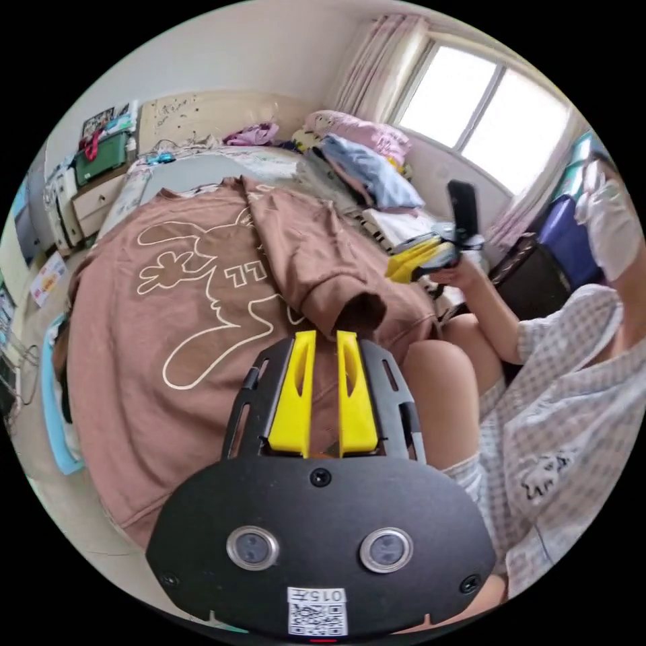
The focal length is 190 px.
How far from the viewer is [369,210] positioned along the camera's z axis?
0.540m

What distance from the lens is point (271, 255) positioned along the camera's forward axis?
0.332m

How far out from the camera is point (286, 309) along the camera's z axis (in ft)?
0.899

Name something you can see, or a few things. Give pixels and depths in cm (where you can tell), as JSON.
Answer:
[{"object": "window", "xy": [484, 121]}, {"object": "dusty-pink long-sleeve sweatshirt", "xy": [167, 324], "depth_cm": 20.8}]

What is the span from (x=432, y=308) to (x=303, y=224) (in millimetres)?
390

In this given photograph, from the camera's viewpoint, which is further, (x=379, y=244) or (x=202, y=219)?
(x=379, y=244)

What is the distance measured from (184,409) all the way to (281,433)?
17.1 cm

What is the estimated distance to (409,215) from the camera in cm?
67.3

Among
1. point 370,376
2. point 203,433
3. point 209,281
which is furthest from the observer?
point 209,281

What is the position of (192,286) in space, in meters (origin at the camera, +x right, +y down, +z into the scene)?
(-0.212, -0.068, 0.253)

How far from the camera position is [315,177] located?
0.635 metres

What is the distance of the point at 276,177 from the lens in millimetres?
691

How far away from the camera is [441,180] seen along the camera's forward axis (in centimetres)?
121.8

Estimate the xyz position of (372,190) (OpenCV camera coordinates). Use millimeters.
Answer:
(167, -486, 545)

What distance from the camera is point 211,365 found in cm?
19.9

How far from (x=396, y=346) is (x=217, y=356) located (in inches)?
10.77

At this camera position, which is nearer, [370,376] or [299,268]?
[370,376]

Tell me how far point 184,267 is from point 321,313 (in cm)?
26.1
